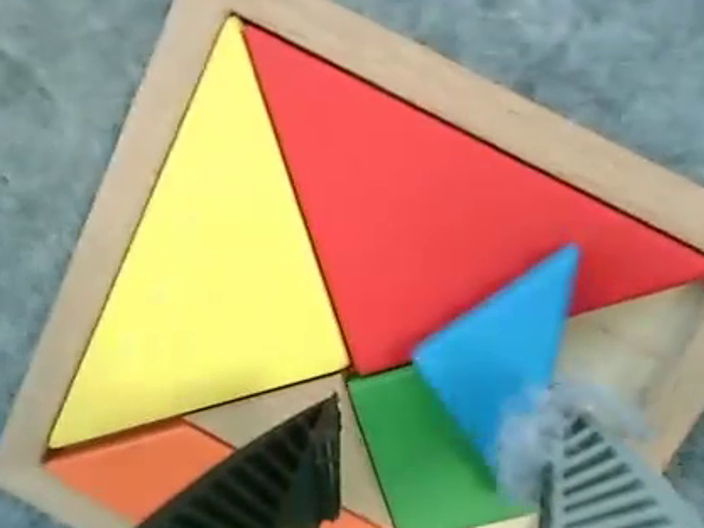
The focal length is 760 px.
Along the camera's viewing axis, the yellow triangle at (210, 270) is 151 millimetres out.
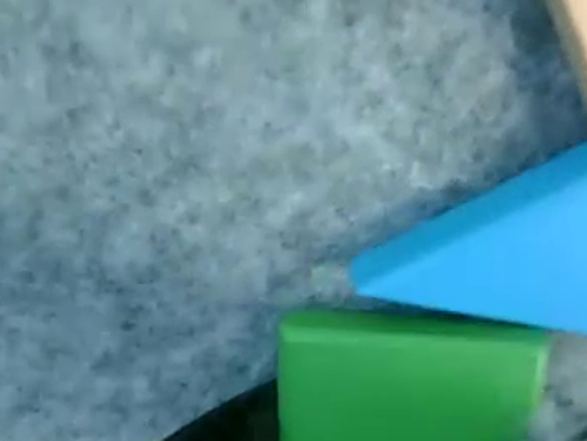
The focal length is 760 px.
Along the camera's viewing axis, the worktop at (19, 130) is 92 millimetres out.
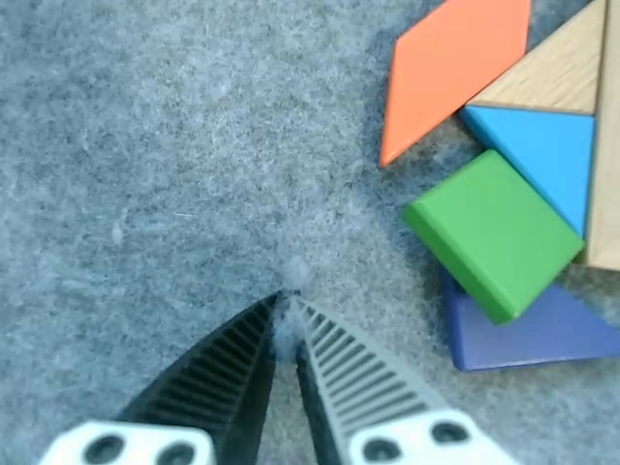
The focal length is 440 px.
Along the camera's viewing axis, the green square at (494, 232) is 111 millimetres out.
